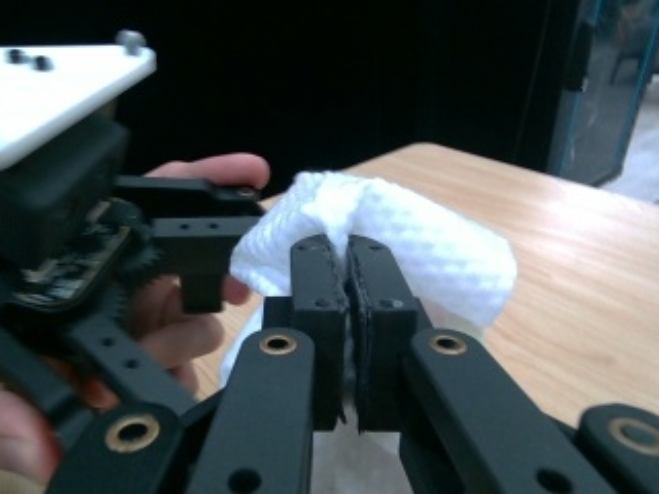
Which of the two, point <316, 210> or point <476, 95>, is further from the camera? Point <476, 95>
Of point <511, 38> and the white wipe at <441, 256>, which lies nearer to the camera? The white wipe at <441, 256>
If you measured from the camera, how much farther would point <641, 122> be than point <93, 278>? ~251.9 centimetres
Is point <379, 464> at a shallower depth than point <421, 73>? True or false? True
